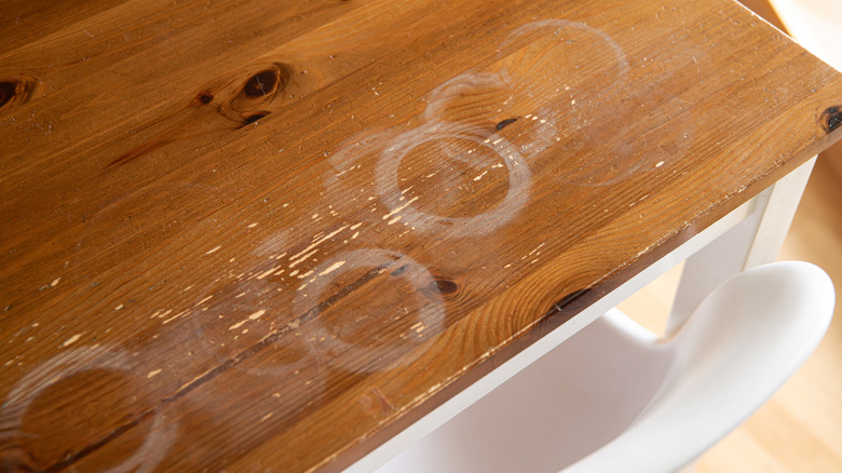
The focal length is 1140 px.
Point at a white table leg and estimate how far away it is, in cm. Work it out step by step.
Position in the image: (739, 245)
Endpoints: (666, 334), (815, 159)
Size in pixels = √((815 − 666)² + (334 − 159)²) = 230 px
Real size ≈ 13.0 cm
Distance = focal length × real size ÷ size in pixels = 1140 × 13.0 ÷ 230 = 64.4 cm
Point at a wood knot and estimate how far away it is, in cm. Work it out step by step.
Position in the image: (268, 81)
Endpoints: (243, 94), (290, 70)
Size in pixels = √((290 − 243)² + (94 − 70)²) = 53 px
Real size ≈ 2.8 cm
Distance = focal length × real size ÷ size in pixels = 1140 × 2.8 ÷ 53 = 60.2 cm
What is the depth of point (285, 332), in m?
0.515
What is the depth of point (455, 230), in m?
0.539
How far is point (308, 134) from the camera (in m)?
0.576
